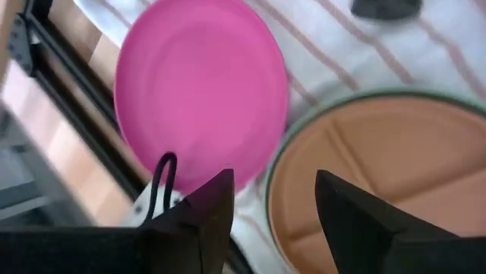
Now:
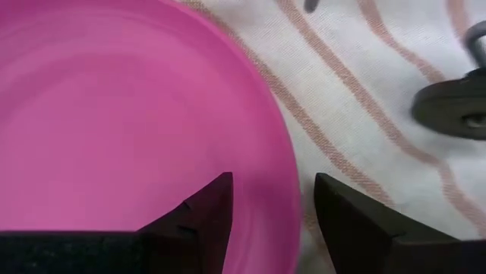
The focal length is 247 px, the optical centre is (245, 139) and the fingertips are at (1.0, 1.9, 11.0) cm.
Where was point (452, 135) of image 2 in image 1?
[383, 19]
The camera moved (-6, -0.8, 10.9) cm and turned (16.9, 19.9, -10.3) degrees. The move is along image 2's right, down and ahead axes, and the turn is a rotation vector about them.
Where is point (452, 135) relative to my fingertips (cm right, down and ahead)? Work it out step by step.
Same point in image 1: (383, 19)
Lens distortion: small
Without the rotation = (383, 19) rotated by (-16.9, -19.9, 10.3) degrees = (289, 123)
Shift in x = 289 - 452 = -163 px
Pixels from centre = 289 - 245 = 44 px
Depth = (focal length * move right - pixels from centre * move ahead) / shift = (247 * (-6) - 44 * 10.9) / (-163) = (-1482 - 479.6) / (-163) = -1961.6 / (-163) = 12.0 cm
Right of the camera = (x - centre x) * depth / focal length = (452 - 245) * 12.0 / 247 = 10.1 cm
Down from the camera = (y - centre y) * depth / focal length = (135 - 139) * 12.0 / 247 = -0.2 cm
Offset = (right, down, depth) - fingertips = (10.1, -0.2, 12.0) - (1.0, 1.9, 11.0) = (9.1, -2.1, 1.0) cm
Between the fingers? no
